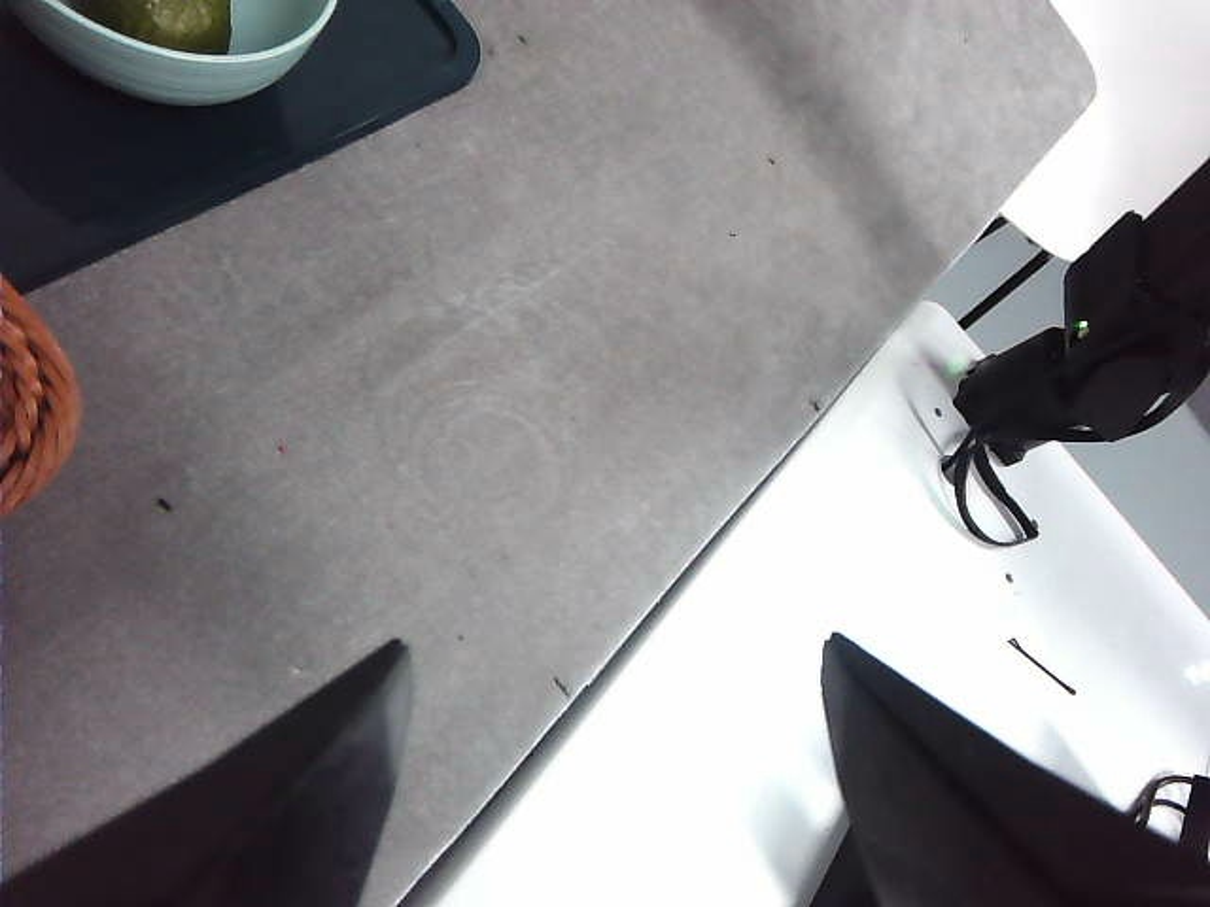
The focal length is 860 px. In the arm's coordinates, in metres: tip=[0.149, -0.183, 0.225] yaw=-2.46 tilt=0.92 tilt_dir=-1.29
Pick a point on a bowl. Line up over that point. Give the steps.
Bowl: pixel (157, 74)
Going straight down, the gripper lands at: (344, 791)
Offset right in the picture ≈ -0.106 m
Offset up in the picture ≈ 0.231 m
Picture right, in the arm's axes = (cos(yaw), sin(yaw)) = (cos(-2.46), sin(-2.46)) = (-0.777, -0.630)
Picture up, in the arm's axes = (-sin(yaw), cos(yaw)) = (0.630, -0.777)
Move = offset right · picture right + offset up · picture up = -0.106 · (-0.777, -0.630) + 0.231 · (0.630, -0.777) = (0.228, -0.113) m
Goal = tip + move = (0.149, -0.183) + (0.228, -0.113) = (0.377, -0.296) m
Length of the move = √(0.228² + (-0.113)²) = 0.254 m
Lined up already (within 0.02 m)? 0.254 ≥ 0.02, so no
